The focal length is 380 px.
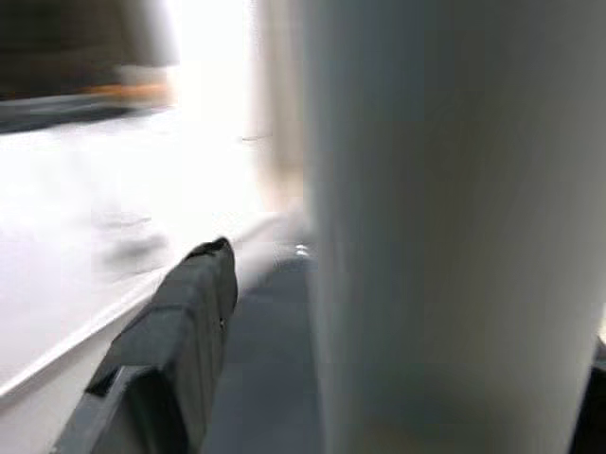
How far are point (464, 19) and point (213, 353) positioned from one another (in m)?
0.07

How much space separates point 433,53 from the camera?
0.04 m

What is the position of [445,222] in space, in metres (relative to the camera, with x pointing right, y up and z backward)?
(0.017, 0.000, -0.045)

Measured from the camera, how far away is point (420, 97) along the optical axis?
1.62 inches

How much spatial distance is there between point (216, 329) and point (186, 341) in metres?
0.01

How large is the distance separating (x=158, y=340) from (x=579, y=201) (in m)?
0.06

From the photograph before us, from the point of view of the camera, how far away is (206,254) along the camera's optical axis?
0.294 ft

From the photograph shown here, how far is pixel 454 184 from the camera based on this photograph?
43 millimetres

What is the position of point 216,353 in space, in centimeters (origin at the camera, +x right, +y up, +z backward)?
(-1.7, -2.6, -7.6)

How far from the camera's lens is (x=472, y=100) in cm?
3.9

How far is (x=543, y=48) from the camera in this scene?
0.121ft

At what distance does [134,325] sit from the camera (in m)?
0.06

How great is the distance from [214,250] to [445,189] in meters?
0.06

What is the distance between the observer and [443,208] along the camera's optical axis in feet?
0.15

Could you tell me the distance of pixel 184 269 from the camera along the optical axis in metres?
0.08

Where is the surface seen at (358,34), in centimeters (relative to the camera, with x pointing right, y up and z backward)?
(0.6, 2.2, -4.5)
